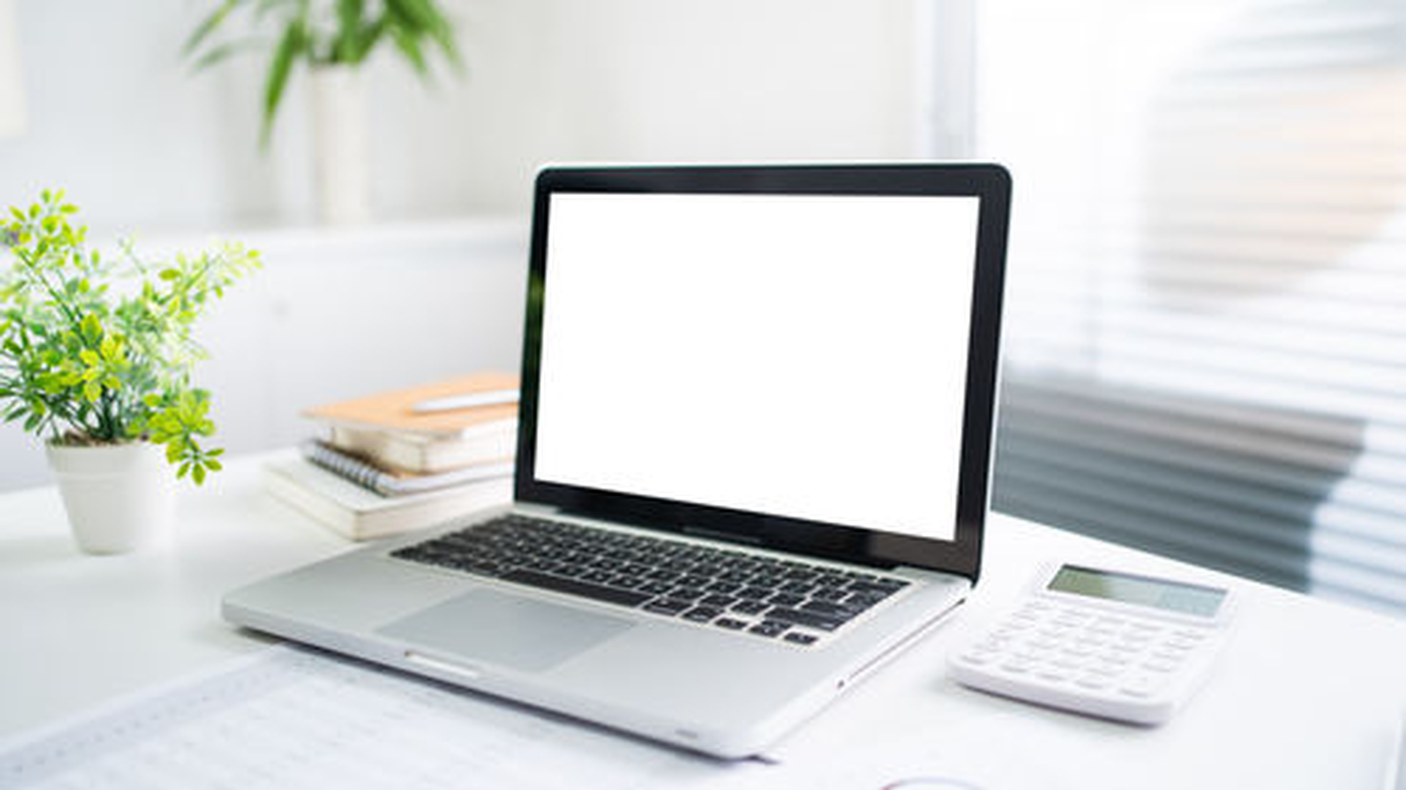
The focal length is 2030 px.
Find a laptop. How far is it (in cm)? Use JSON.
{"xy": [707, 454], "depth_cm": 108.4}
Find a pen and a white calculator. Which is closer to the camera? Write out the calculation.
Pen: at (465, 400), depth ≈ 128.6 cm
White calculator: at (1100, 645), depth ≈ 93.0 cm
Depths: 93.0 < 128.6
Closer to the camera: white calculator
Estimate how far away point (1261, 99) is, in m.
1.60
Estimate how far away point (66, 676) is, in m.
0.98
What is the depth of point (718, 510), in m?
1.07
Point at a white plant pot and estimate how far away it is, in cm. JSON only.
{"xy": [341, 147], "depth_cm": 215.8}
